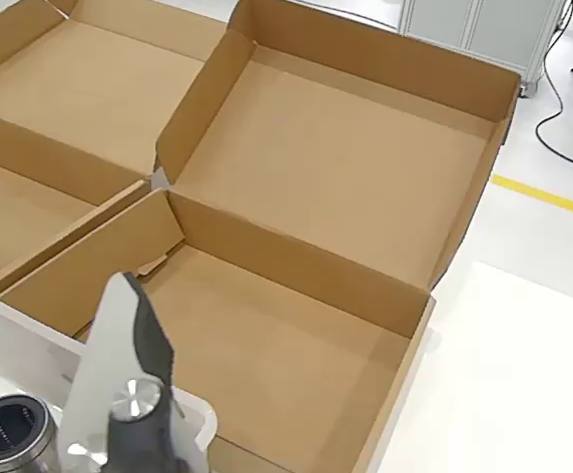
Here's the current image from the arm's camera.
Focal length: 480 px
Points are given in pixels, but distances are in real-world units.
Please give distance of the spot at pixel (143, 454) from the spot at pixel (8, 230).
around 58.3 cm
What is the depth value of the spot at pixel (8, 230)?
around 59.5 cm
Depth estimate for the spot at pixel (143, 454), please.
around 8.3 cm
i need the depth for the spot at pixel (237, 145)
around 55.4 cm
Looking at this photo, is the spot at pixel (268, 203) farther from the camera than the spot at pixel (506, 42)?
no
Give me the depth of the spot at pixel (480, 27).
around 215.7 cm
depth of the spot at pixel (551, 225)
around 148.6 cm
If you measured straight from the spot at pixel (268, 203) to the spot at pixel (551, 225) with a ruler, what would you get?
around 131.8 cm
